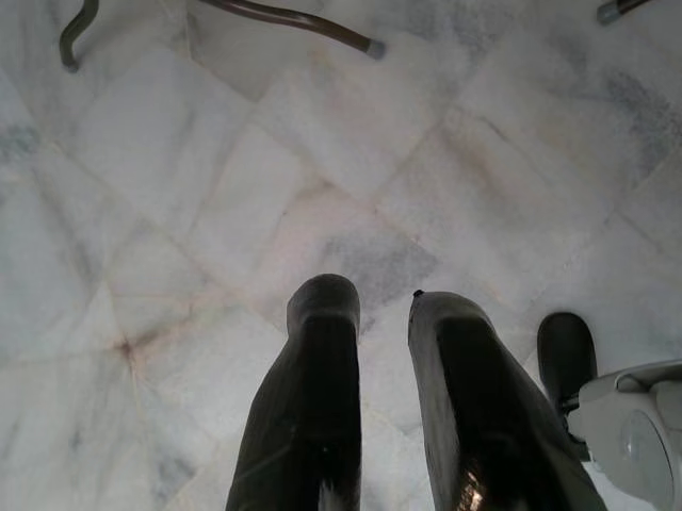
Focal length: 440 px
The tiled floor near (448, 171) is at a depth of 0.677 m.
Pixel (193, 472) is at a depth of 0.774 m.
Pixel (423, 132) is at a depth of 0.689 m.
